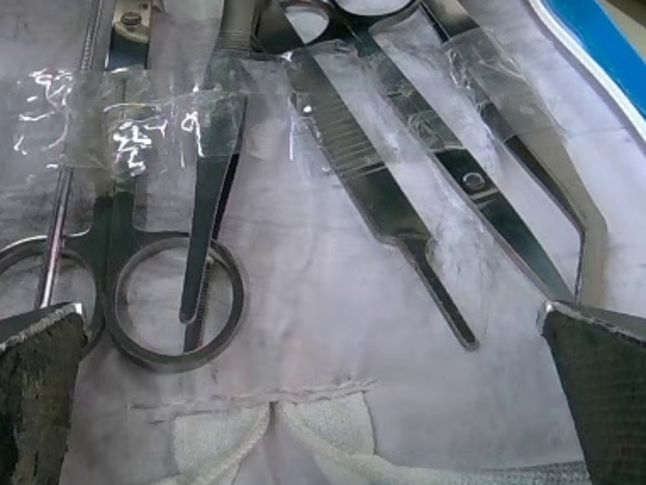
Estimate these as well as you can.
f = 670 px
So how far is pixel (556, 450) from pixel (11, 202), in centimeters?

Somewhere around 9 cm.

Is distance camera to pixel (11, 202) smaller than 20 cm? Write 1 for yes and 0 for no.

1

Pixel (189, 207) or pixel (397, 105), which one's closer?

Pixel (189, 207) is closer to the camera.

Is the distance from the camera to pixel (556, 450) smaller than the distance from the camera to pixel (117, 75)? Write 1 for yes and 0 for no.

1

Work out how far pixel (60, 7) is from the camera's viewpoint. Measure in centimeters.

About 15 cm from the camera.

Distance between pixel (373, 277) and pixel (117, 75) please
Measure in centimeters.

Around 7 cm, point to point.

i need the depth for pixel (373, 277)
Measure in centimeters.

It's roughly 11 cm from the lens.

